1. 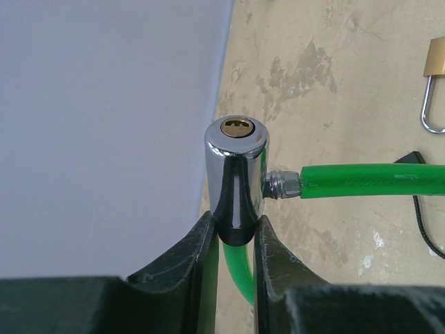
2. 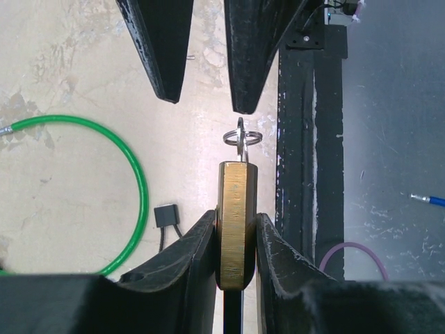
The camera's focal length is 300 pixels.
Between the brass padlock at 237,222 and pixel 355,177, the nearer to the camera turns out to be the brass padlock at 237,222.
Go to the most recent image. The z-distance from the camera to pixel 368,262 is 0.450 m.
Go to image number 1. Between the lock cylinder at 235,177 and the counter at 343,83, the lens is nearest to the lock cylinder.
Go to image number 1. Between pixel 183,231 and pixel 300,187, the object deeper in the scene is pixel 183,231.
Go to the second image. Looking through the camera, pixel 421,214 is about 0.461 m away.
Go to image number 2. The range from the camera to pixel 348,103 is 0.501 m.
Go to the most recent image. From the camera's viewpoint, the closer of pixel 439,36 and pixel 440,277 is pixel 440,277.
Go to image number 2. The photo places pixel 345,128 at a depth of 0.493 m.
